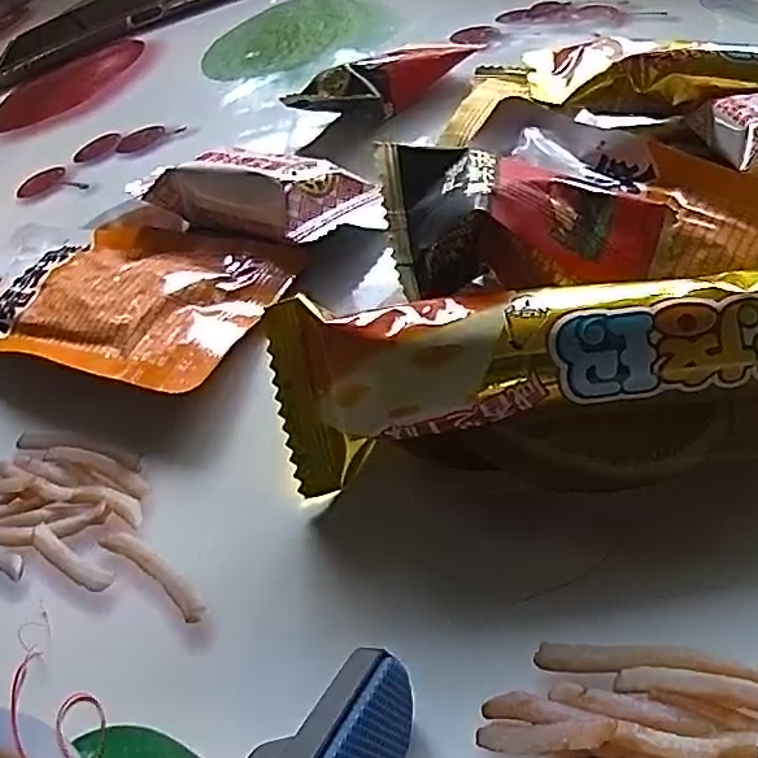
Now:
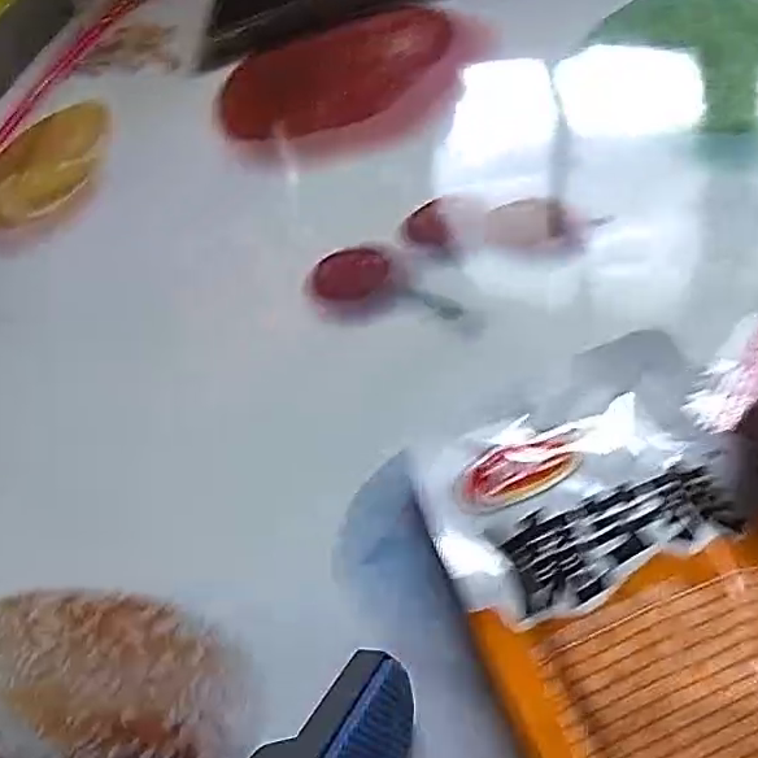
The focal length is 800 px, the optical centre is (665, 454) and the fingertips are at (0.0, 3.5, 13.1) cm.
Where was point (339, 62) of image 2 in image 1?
[72, 81]
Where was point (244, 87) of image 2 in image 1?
[12, 104]
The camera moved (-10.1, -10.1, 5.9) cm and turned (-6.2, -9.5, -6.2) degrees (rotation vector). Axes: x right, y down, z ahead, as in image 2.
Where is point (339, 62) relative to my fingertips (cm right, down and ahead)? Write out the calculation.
Match in image 1: (72, 81)
Lens distortion: too large to triangulate
Depth by eye: about 21.8 cm
Right of the camera: about -10.4 cm
Down from the camera: about -12.5 cm
From the fingertips = (right, down, depth) - fingertips = (-10.4, -12.5, 21.8) - (0.0, 3.5, 13.1) = (-10.4, -16.0, 8.7) cm
Between the fingers? no
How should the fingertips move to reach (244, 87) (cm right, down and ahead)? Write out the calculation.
Match in image 1: (12, 104)
Lens distortion: too large to triangulate
Depth by eye: about 21.6 cm
Right of the camera: about -13.8 cm
Down from the camera: about -12.1 cm
From the fingertips = (right, down, depth) - fingertips = (-13.8, -12.1, 21.6) - (0.0, 3.5, 13.1) = (-13.8, -15.6, 8.5) cm
Between the fingers? no
